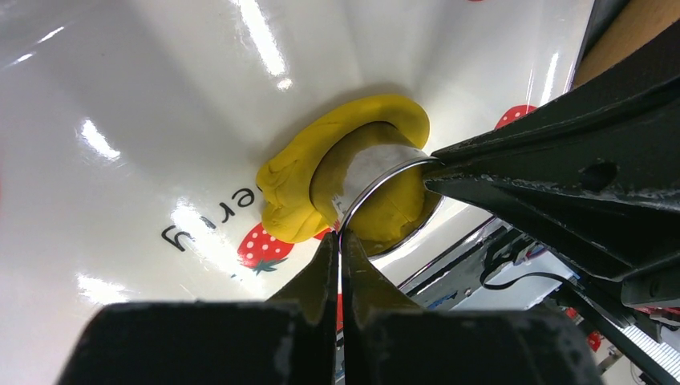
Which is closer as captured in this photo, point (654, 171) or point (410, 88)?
point (654, 171)

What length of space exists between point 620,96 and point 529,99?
14.5cm

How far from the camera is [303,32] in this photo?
0.383 ft

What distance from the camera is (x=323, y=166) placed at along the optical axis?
0.150 metres

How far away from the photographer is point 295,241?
0.174 metres

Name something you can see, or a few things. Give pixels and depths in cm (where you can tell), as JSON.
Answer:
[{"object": "dough", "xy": [293, 188], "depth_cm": 14.8}, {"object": "thin metal ring cutter", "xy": [377, 172]}]

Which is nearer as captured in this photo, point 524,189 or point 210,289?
point 524,189

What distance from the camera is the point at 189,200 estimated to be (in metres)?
0.136

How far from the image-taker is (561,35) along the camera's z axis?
7.67 inches

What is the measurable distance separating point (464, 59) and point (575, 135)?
8.5cm

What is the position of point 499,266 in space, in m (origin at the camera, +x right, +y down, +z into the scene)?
(0.183, 0.087, 0.413)

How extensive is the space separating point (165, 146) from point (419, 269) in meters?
0.245

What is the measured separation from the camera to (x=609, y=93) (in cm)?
9.0

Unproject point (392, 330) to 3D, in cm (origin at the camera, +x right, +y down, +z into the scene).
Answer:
(0.4, 1.3, 3.2)

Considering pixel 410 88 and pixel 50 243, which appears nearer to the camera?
pixel 50 243

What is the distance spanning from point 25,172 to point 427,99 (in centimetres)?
15.5

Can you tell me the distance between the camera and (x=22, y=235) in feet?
0.362

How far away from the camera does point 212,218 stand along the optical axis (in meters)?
0.148
